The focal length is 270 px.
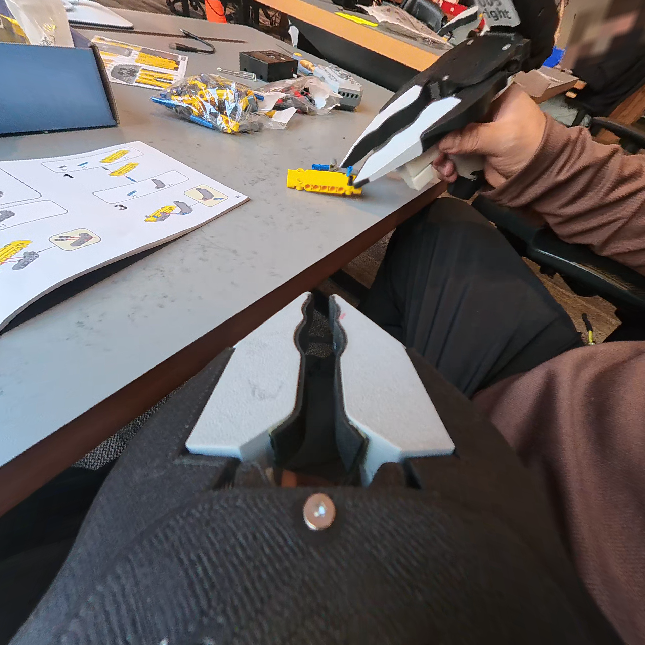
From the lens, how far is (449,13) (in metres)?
3.57

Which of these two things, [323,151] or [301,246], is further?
[323,151]

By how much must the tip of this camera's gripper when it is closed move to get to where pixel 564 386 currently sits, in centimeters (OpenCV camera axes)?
(15.3, 5.5, 1.9)

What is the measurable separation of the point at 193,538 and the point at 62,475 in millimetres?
144

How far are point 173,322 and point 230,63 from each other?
0.58 metres

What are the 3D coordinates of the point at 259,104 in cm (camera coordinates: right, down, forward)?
(-8.1, -28.2, 35.0)

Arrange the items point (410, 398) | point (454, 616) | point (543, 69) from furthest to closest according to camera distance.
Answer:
point (543, 69) > point (410, 398) > point (454, 616)

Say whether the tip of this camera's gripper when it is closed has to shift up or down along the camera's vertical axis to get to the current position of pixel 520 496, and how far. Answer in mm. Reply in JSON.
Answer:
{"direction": "down", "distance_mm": 51}

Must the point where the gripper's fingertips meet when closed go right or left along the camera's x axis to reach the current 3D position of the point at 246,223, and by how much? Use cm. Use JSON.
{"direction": "left", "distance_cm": 6.0}

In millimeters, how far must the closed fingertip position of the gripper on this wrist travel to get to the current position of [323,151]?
270

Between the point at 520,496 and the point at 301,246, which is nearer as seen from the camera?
the point at 520,496

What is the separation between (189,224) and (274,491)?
196 mm

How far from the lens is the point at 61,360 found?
4.85 inches

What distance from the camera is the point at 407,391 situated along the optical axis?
7.9cm

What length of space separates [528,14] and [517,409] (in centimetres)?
28.9

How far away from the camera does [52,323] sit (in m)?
0.13

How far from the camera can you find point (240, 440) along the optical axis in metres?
0.07

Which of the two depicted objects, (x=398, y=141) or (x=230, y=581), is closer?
(x=230, y=581)

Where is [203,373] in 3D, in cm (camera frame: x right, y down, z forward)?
(-3.8, 1.6, 8.5)

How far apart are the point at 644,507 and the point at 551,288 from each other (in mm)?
1844

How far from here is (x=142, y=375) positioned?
12.8cm

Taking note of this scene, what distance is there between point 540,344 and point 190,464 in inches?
13.15

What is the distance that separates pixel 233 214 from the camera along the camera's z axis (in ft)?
0.72

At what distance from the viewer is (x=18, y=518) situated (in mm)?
119

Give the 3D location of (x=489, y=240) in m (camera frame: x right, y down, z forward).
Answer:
(0.210, -0.104, 0.340)

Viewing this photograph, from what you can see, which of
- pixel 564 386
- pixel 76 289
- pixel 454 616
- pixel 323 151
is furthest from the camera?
pixel 323 151

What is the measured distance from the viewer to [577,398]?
162mm
